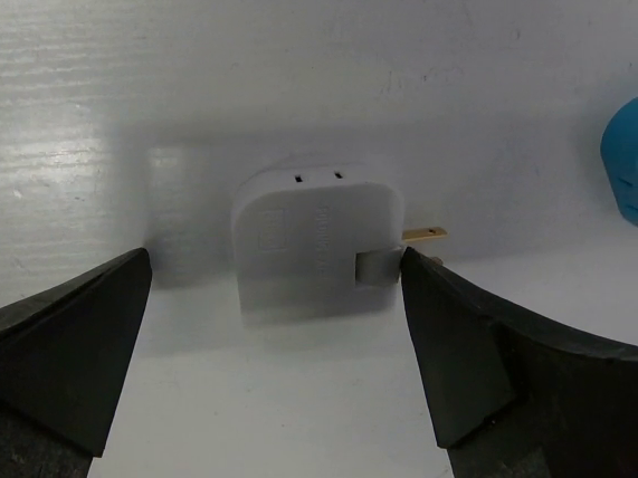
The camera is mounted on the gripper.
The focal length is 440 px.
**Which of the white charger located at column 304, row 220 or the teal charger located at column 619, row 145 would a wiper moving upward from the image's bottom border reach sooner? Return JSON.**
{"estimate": "the white charger"}

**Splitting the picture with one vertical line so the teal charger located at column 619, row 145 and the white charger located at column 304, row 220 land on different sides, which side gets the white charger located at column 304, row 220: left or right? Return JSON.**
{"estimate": "left"}

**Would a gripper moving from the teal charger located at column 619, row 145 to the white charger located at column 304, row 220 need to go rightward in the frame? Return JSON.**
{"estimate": "no"}

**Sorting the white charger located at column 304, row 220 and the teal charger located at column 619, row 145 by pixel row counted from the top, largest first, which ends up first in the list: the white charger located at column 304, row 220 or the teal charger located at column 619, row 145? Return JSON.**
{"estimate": "the white charger"}

